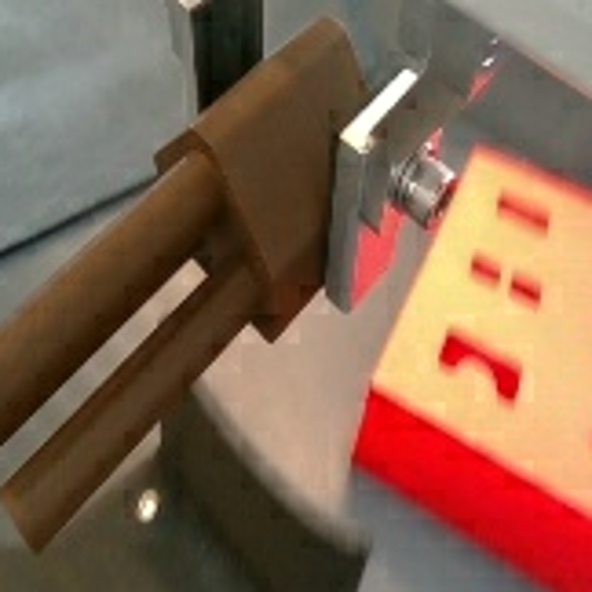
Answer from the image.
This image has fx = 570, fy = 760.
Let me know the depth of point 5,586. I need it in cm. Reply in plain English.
Relative to the camera, point 5,586 sits at a depth of 21.6 cm.
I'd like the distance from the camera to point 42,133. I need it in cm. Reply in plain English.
Along the camera's viewing axis, point 42,133 is 39.8 cm out.
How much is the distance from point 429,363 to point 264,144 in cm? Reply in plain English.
The actual distance between point 429,363 and point 264,144 is close to 20.9 cm.
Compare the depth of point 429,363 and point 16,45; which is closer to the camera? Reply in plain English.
Of point 429,363 and point 16,45, the one in front from the camera's view is point 429,363.
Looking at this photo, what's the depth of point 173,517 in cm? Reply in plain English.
The range from the camera to point 173,517 is 27.6 cm.
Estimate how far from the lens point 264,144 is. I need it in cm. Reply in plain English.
The camera sees point 264,144 at a depth of 11.7 cm.
